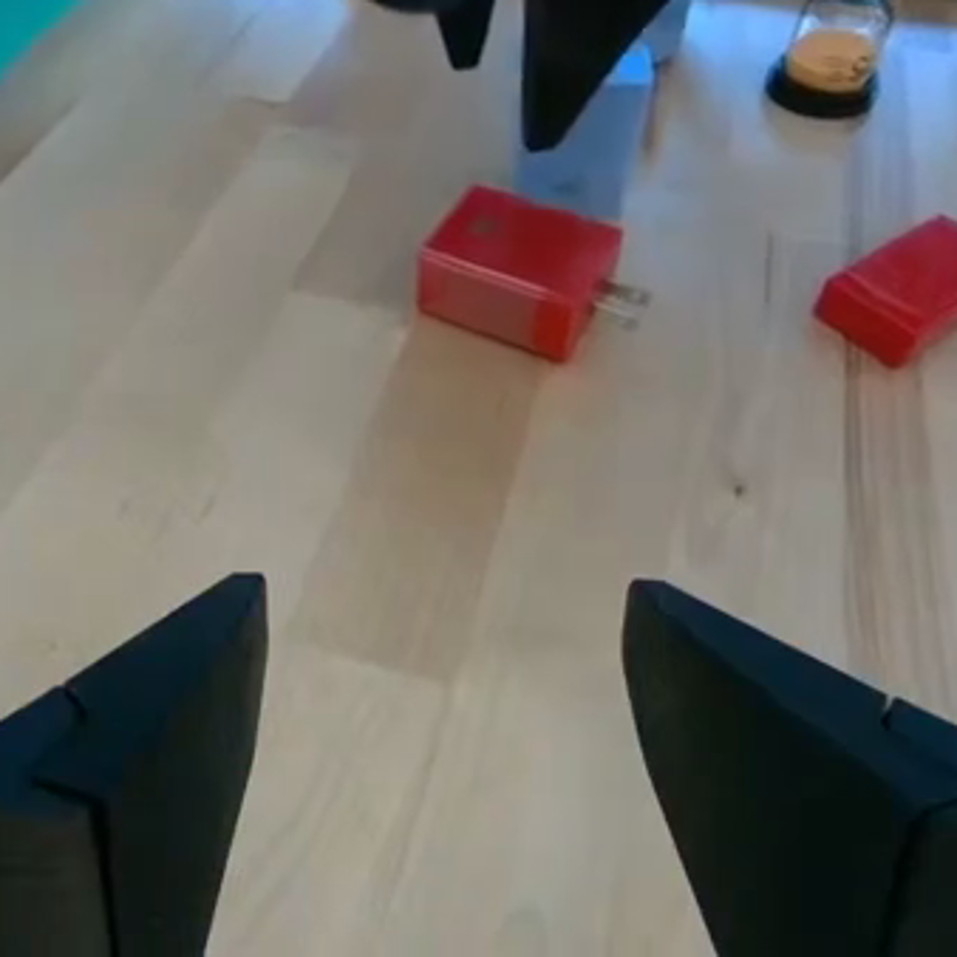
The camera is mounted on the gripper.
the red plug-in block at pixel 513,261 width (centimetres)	6
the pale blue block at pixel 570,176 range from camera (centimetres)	35
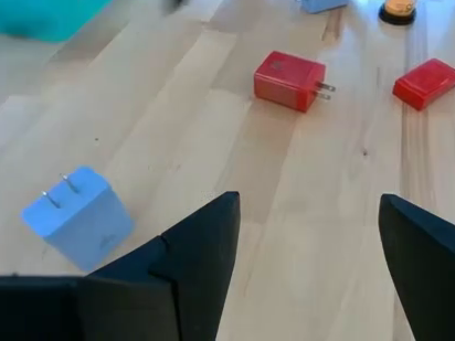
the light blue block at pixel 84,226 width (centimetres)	6
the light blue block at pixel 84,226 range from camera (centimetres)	21
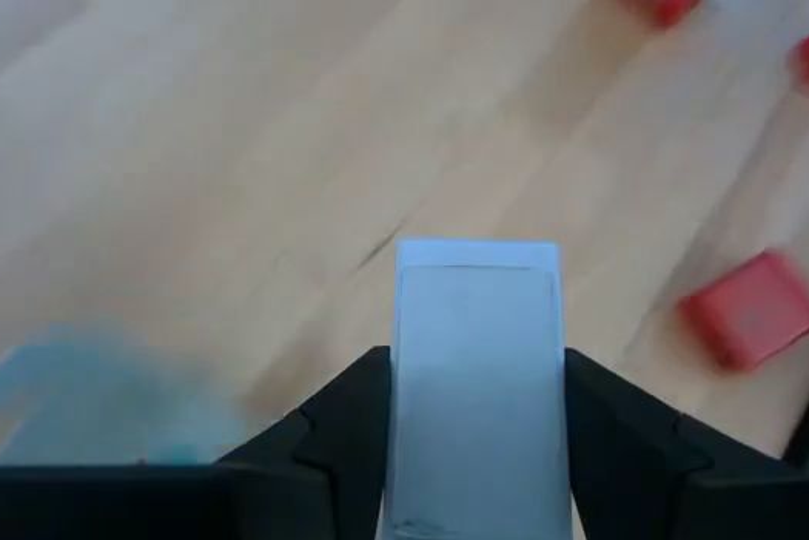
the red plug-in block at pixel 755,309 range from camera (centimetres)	25
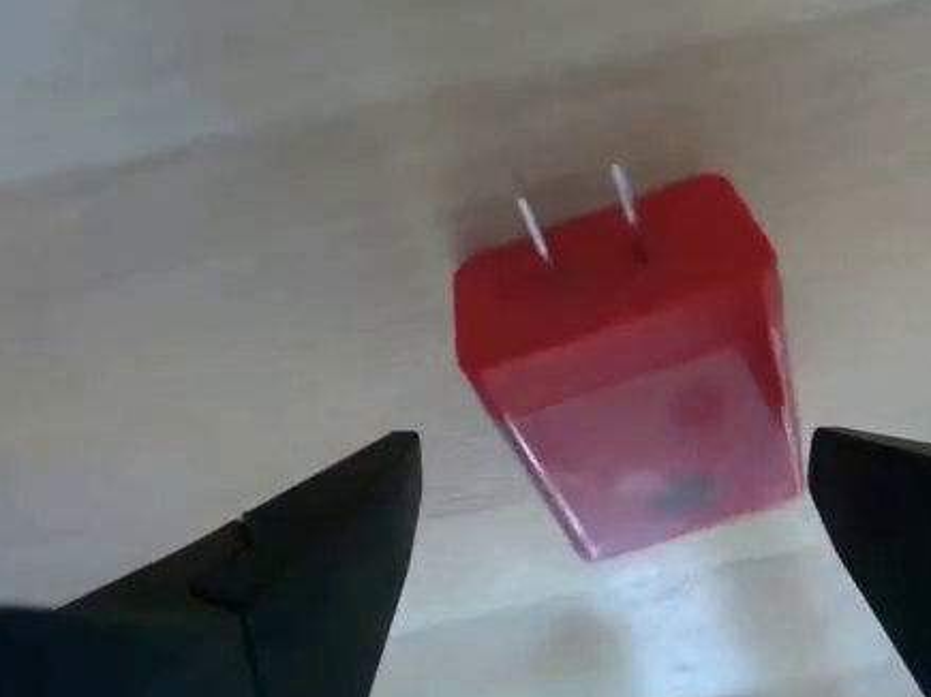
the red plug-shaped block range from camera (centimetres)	9
